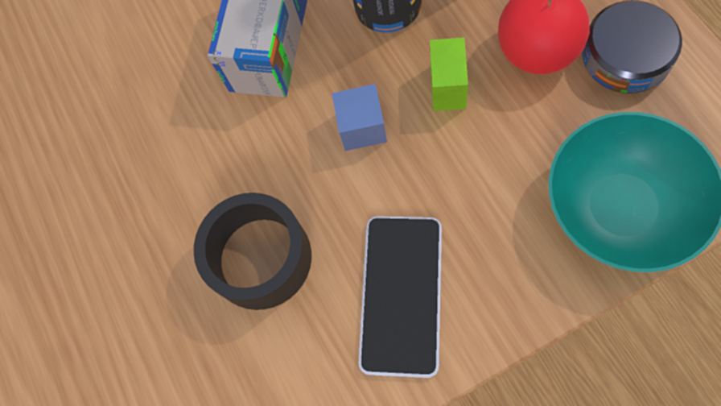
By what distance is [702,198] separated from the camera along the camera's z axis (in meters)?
0.592

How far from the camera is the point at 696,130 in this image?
0.639m

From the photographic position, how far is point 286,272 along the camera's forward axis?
58.9cm

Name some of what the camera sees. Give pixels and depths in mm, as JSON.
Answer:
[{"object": "can", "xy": [632, 46], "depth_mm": 636}, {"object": "block", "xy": [359, 117], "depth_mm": 636}, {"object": "phone", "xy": [401, 297], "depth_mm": 611}]

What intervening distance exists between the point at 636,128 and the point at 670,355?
0.944 metres

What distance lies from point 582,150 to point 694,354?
968 mm

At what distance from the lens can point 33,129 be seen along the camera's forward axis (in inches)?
28.37

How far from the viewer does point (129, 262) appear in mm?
660

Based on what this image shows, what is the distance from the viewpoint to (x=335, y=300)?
625 mm

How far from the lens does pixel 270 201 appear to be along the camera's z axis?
61.2 cm

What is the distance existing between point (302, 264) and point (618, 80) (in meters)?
0.337

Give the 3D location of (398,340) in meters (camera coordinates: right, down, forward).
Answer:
(0.033, 0.119, 0.599)

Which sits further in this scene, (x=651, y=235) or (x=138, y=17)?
(x=138, y=17)

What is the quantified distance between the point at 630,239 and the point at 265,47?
37.1cm

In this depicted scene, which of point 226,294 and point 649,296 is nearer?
point 226,294

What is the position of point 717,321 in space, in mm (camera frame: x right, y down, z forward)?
(728, 240, 1404)

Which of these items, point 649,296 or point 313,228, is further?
point 649,296

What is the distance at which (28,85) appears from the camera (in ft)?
2.425
